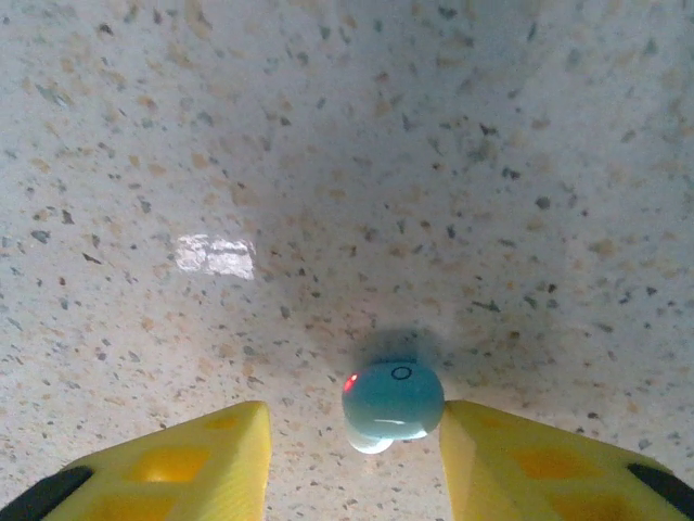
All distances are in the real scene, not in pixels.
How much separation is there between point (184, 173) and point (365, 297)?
4.2 centimetres

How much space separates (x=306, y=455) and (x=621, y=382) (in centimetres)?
7.9

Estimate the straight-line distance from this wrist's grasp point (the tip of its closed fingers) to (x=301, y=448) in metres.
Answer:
0.030

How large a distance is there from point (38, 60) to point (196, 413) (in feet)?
0.287

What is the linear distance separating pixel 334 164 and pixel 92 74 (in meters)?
0.045

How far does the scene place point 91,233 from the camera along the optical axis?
9.0cm

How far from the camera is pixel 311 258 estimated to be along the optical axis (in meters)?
0.084

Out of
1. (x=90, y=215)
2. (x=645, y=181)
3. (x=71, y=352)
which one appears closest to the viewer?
(x=645, y=181)

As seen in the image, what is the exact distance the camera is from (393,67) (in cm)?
6.5

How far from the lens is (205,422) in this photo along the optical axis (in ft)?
0.258

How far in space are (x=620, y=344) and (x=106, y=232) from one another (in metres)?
0.107

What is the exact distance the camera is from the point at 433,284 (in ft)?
0.270

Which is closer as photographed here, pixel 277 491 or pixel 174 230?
pixel 174 230

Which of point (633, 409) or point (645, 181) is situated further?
point (633, 409)

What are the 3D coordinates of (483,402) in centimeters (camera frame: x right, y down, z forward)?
(3.0, 3.1, 9.6)

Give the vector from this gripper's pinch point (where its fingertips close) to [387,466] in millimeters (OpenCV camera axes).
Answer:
(9, 19, 19)

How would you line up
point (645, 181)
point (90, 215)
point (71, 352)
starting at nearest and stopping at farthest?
point (645, 181)
point (90, 215)
point (71, 352)

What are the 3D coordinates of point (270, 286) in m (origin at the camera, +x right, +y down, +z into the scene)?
(-0.016, 0.004, 0.089)

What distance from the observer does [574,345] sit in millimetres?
84

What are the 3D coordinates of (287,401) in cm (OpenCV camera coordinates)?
(-1.5, 3.4, 10.6)

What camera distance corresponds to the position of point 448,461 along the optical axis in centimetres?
8.8

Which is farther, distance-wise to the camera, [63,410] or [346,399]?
[63,410]

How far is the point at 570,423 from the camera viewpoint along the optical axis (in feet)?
0.309

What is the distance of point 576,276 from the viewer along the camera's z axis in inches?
3.01

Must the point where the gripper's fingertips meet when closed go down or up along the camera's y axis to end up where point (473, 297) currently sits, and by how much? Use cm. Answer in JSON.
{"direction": "up", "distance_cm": 2.8}

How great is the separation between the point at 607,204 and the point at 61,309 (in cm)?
12.0

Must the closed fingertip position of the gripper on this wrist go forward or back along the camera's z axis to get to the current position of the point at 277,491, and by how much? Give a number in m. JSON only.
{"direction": "forward", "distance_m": 0.034}
